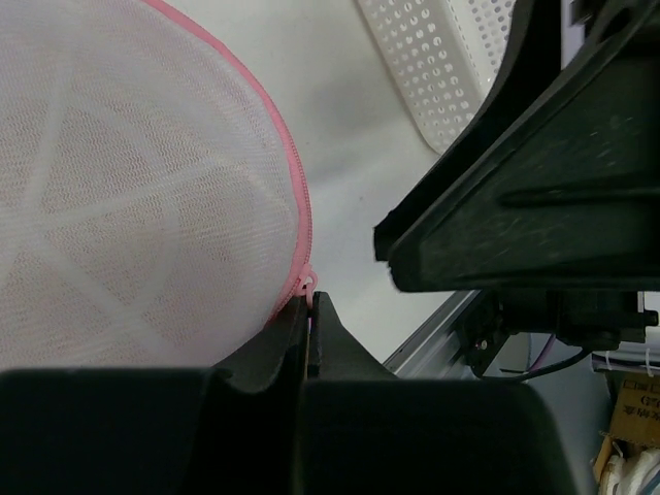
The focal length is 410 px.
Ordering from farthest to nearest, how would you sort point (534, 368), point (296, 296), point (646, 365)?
point (646, 365), point (534, 368), point (296, 296)

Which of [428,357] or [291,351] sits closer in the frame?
[291,351]

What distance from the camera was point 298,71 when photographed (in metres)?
0.315

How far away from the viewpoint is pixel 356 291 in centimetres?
33.6

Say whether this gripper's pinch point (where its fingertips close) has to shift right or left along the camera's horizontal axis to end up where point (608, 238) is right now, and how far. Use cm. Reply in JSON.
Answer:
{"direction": "right", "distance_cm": 7.9}

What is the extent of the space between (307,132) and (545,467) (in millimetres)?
308

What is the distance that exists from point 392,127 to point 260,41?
150mm

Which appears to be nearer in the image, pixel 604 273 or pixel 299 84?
pixel 604 273

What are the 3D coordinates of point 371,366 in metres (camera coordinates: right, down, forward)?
(0.009, 0.023, 0.080)

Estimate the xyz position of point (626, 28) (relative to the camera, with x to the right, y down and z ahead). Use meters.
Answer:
(0.067, -0.050, 0.089)

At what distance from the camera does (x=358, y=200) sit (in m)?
0.347

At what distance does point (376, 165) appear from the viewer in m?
0.368

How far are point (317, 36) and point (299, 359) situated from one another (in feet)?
1.045

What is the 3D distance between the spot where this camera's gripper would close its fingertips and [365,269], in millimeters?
199

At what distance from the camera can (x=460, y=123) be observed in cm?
36.7

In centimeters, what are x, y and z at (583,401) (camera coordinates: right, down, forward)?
(41.4, 24.6, 64.8)

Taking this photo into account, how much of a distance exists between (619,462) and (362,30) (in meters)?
0.761

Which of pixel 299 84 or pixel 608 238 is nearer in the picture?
pixel 608 238

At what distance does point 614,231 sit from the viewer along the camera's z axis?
10.3 centimetres

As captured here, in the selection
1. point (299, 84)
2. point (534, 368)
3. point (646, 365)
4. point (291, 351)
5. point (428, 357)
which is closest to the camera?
point (291, 351)

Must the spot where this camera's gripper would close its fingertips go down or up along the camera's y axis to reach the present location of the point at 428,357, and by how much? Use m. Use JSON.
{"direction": "down", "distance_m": 0.086}

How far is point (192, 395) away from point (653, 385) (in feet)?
3.050

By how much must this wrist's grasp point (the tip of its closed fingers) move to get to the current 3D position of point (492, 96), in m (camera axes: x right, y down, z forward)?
(0.068, -0.076, 0.003)

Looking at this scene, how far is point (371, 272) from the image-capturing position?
35.1cm

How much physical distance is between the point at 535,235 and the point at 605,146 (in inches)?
1.06

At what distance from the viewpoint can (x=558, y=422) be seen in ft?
1.874

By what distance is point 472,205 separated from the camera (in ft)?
0.342
